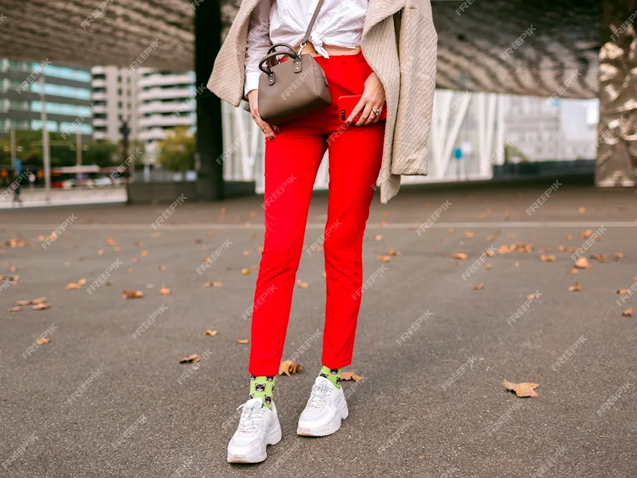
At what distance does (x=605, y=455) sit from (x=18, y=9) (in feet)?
80.2

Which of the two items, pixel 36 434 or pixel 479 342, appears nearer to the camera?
pixel 36 434

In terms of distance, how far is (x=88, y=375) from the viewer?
332 centimetres

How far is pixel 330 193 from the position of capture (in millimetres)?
2478

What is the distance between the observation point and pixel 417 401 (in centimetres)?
278

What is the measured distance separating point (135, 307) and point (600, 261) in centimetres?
466

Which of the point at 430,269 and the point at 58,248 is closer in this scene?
the point at 430,269

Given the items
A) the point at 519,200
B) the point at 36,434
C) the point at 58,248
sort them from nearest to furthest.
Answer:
the point at 36,434, the point at 58,248, the point at 519,200

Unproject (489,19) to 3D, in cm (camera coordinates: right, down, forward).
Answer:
(663, -852, 2495)

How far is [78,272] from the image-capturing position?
7.17m

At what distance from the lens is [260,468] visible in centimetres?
217

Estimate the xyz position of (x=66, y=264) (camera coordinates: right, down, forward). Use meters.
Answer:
(-3.08, 0.32, 7.91)

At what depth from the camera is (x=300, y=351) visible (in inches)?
145

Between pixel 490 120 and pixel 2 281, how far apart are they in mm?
65691

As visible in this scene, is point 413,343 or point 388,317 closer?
point 413,343

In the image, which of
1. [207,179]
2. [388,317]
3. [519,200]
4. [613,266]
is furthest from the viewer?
[207,179]

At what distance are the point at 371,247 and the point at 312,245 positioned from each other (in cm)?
90

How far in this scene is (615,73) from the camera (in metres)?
19.3

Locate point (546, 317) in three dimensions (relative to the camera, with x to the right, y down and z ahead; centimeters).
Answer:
(153, 53, 432)

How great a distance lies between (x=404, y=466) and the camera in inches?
84.6

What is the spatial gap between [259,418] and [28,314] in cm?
332

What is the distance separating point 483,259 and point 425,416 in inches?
186

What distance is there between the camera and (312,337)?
13.1 feet
